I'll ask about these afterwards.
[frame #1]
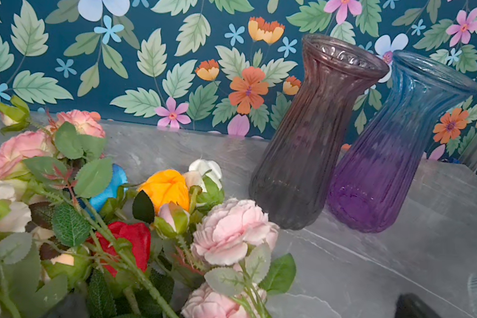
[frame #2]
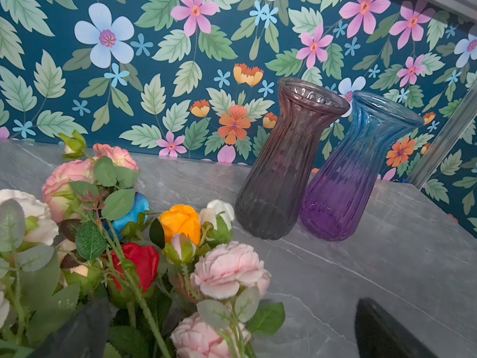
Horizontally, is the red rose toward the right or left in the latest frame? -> Left.
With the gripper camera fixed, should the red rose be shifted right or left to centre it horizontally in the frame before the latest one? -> Right.
